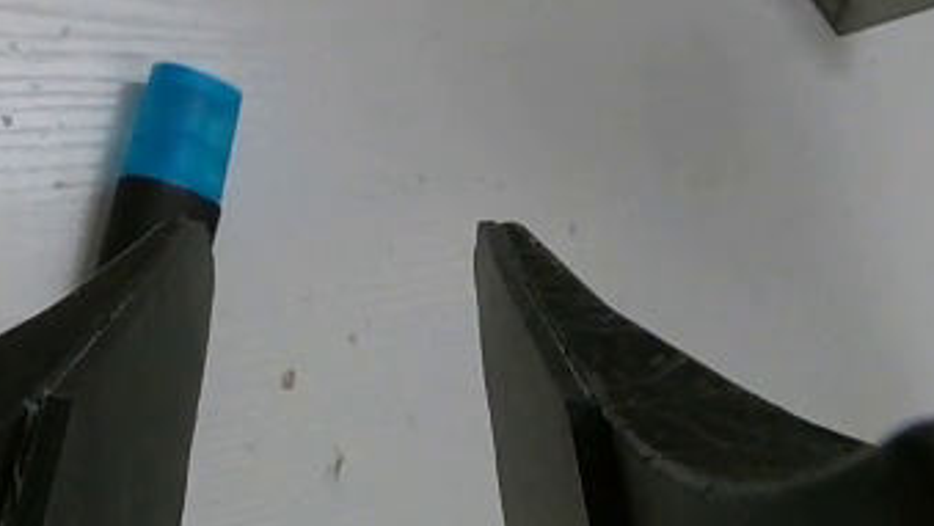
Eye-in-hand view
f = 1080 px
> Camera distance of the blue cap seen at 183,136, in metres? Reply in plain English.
Roughly 0.267 meters from the viewpoint.
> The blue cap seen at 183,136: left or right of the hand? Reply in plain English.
For the blue cap seen at 183,136, it's left.
